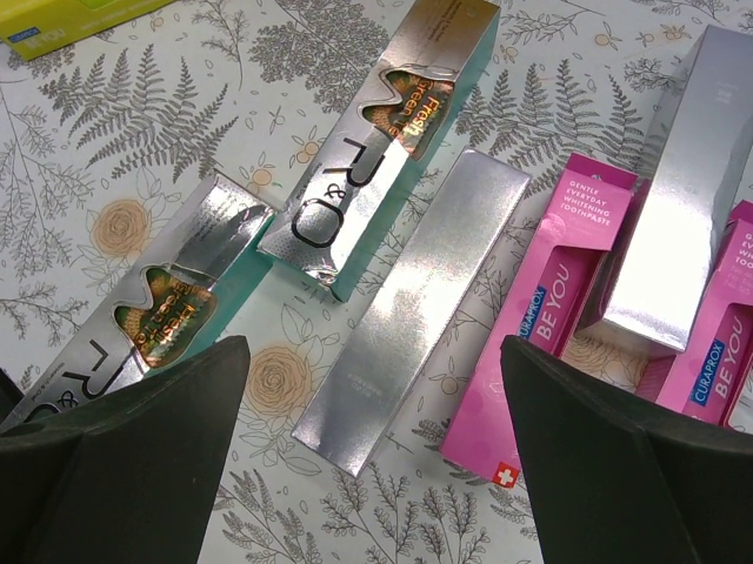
Query: If you pull the pink box at [579, 226] toward the centre of the photo, on which side of it are you, right or left?
1: left
2: right
Result: 1
Query: If a hook dragged the pink box at [579, 226] horizontally until it reached the nearer side edge of the picture, would it move left or right?
1: left
2: right
Result: 2
